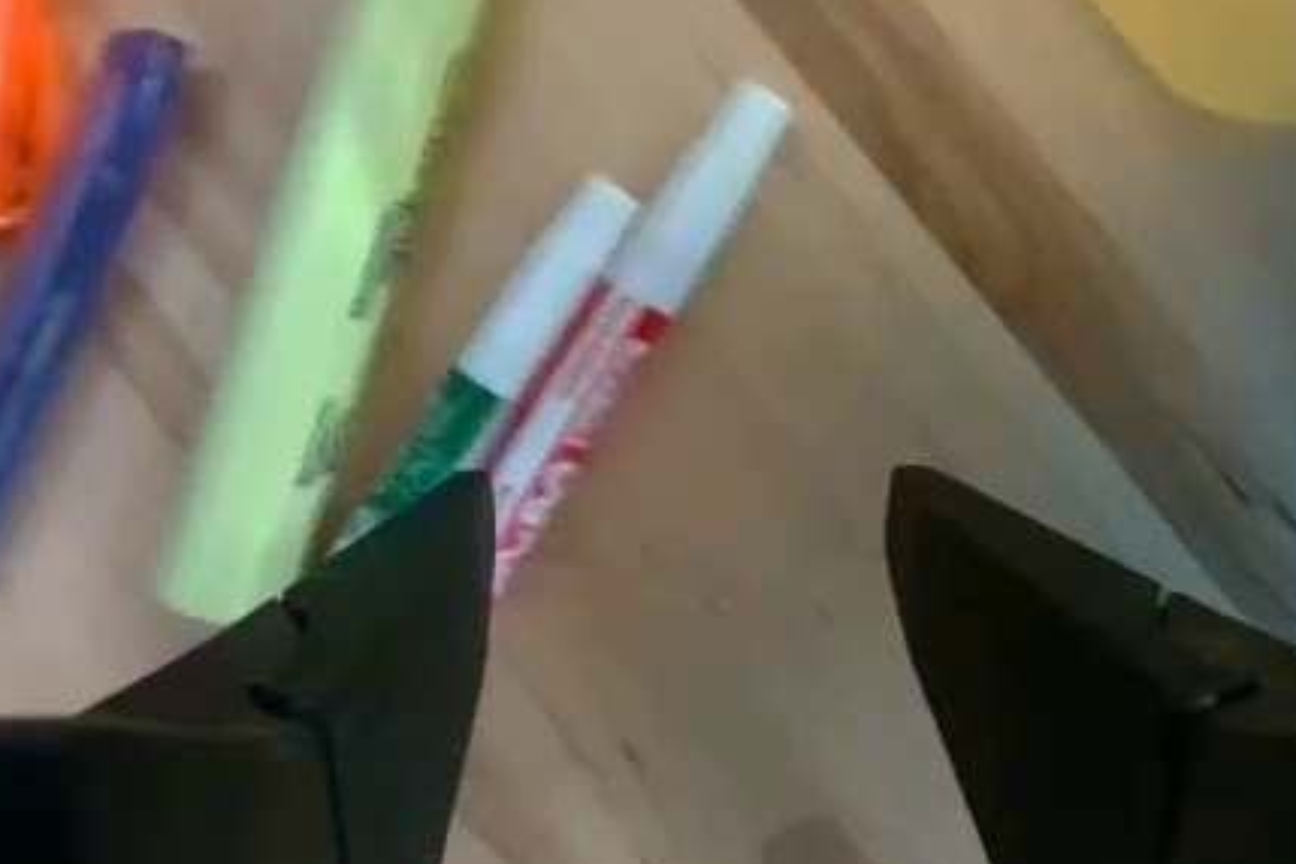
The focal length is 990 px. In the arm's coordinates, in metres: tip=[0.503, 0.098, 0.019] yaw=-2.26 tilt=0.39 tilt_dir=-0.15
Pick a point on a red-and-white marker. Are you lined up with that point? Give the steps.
Red-and-white marker: at (629, 345)
Going straight down, the gripper lands at: (706, 481)
Error right in the picture: about -0.009 m
Error up in the picture: about 0.017 m
Picture right, in the arm's axes = (cos(yaw), sin(yaw)) = (cos(-2.26), sin(-2.26)) = (-0.636, -0.772)
Picture up, in the arm's axes = (-sin(yaw), cos(yaw)) = (0.772, -0.636)
Move = error right * picture right + error up * picture up = -0.009 * (-0.636, -0.772) + 0.017 * (0.772, -0.636) = (0.019, -0.004) m
Target = tip + move = (0.503, 0.098) + (0.019, -0.004) = (0.522, 0.094) m
Distance to move = sqrt(0.019^2 + (-0.004)^2) = 0.019 m
Lined up (within 0.02 m)? 0.019 < 0.02, so yes
